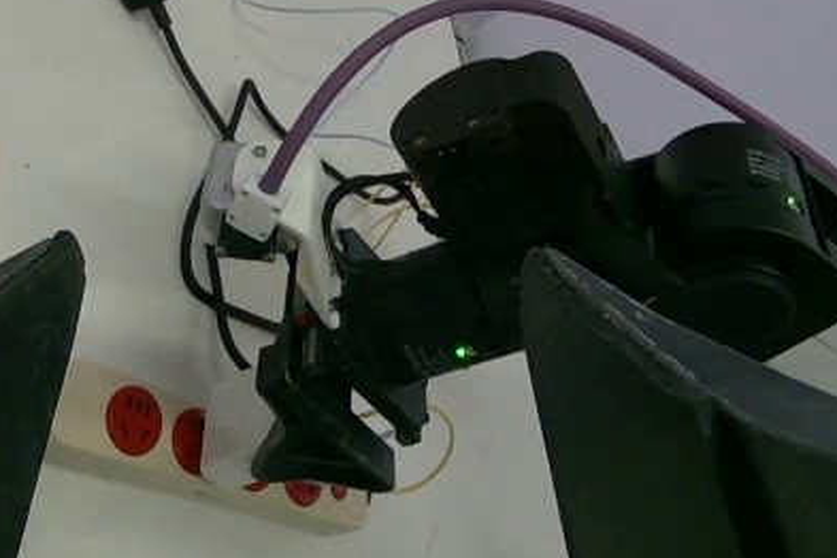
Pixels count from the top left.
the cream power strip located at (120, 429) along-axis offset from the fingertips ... 8.6cm
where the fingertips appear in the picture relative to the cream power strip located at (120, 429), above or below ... Above
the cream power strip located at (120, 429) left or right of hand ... Left
